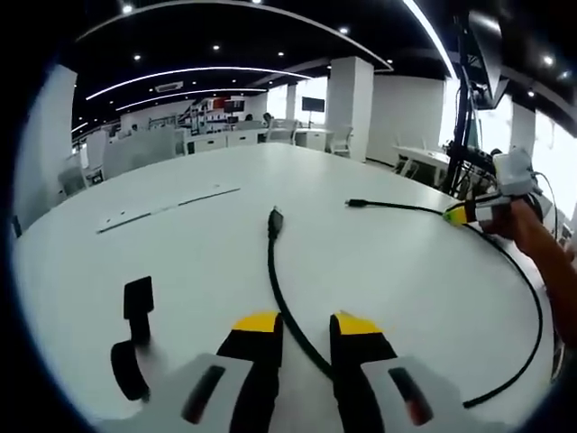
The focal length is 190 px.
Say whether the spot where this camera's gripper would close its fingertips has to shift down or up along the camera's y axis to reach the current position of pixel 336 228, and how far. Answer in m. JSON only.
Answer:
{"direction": "up", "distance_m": 0.043}

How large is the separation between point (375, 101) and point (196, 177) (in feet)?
18.05

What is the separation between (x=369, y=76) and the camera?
10.825ft

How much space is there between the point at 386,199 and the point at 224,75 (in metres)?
6.81

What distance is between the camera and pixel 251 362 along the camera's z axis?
60 millimetres

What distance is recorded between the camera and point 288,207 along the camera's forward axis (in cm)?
27.9

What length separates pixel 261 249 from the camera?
0.19 meters

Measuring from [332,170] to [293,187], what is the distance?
0.17 m

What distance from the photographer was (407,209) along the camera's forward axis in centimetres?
29.8

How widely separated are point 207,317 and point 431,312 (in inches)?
7.08

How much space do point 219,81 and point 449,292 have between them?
7470 mm

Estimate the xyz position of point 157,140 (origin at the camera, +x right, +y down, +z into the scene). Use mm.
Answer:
(-704, -398, 657)

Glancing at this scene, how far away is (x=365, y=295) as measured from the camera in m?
0.14

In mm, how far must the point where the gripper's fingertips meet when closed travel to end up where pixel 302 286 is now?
28

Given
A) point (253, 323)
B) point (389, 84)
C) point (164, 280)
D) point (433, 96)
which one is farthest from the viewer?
point (389, 84)

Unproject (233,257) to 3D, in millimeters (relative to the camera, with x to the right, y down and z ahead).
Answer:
(-68, 35, 177)

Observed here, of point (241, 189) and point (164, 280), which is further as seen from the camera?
point (241, 189)

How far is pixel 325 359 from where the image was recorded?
0.10 m

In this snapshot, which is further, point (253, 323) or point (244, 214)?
point (244, 214)

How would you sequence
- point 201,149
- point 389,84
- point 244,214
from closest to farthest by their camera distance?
point 244,214 → point 201,149 → point 389,84

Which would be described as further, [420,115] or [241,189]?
[420,115]

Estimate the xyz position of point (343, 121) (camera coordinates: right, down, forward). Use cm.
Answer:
(92.7, -225.0, 374.9)

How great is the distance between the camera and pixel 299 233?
221mm

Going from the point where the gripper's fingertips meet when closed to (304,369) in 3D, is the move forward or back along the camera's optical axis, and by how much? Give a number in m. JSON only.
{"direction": "back", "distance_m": 0.034}

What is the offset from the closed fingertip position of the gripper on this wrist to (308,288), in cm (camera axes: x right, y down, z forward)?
(0.8, 0.4, 2.6)

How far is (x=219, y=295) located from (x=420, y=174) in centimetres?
228.8

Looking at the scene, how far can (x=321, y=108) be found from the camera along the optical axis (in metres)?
3.99
